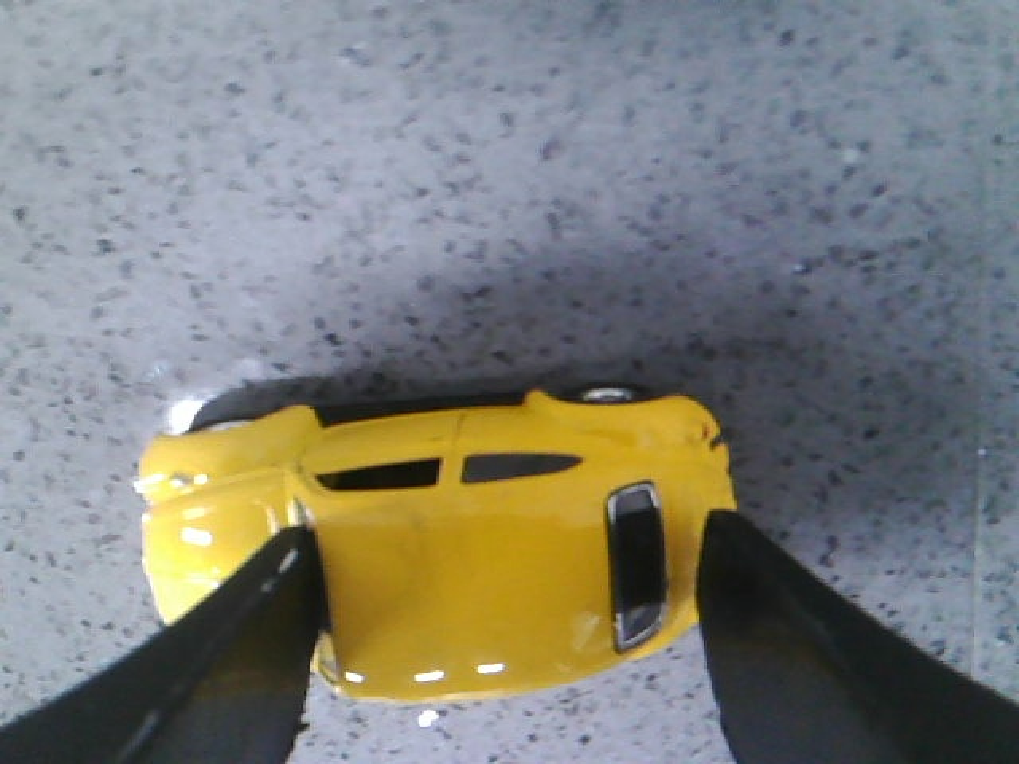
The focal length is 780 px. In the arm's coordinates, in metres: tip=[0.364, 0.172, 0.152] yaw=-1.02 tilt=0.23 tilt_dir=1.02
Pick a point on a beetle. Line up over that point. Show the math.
Beetle: at (480, 591)
Where the gripper would land: (524, 578)
Gap right in the image: about -0.005 m
Gap up in the image: about 0.001 m
Image right, in the arm's axes = (cos(yaw), sin(yaw)) = (cos(-1.02), sin(-1.02)) = (0.523, -0.852)
Image up, in the arm's axes = (-sin(yaw), cos(yaw)) = (0.852, 0.523)
Move = gap right * image right + gap up * image up = -0.005 * (0.523, -0.852) + 0.001 * (0.852, 0.523) = (-0.002, 0.005) m
Target = tip + move = (0.364, 0.172) + (-0.002, 0.005) = (0.362, 0.177) m
Length of the move = sqrt((-0.002)^2 + 0.005^2) = 0.005 m
Already lined up (within 0.02 m)? 0.005 < 0.02, so yes
